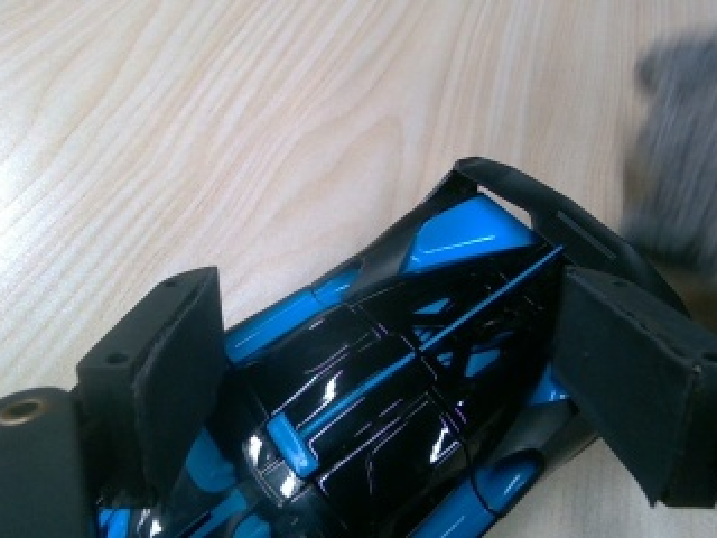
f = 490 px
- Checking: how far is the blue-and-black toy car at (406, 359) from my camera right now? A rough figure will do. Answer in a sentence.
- The depth of the blue-and-black toy car at (406, 359) is 0.10 m.
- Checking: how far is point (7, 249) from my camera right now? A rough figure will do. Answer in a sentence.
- The depth of point (7, 249) is 0.14 m.
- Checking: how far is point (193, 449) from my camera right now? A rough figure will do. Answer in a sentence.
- The depth of point (193, 449) is 0.08 m.
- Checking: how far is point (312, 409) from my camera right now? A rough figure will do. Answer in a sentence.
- The depth of point (312, 409) is 0.09 m.
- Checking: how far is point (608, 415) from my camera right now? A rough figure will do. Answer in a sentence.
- The depth of point (608, 415) is 0.08 m.
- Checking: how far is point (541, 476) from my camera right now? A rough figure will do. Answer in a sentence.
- The depth of point (541, 476) is 0.10 m.
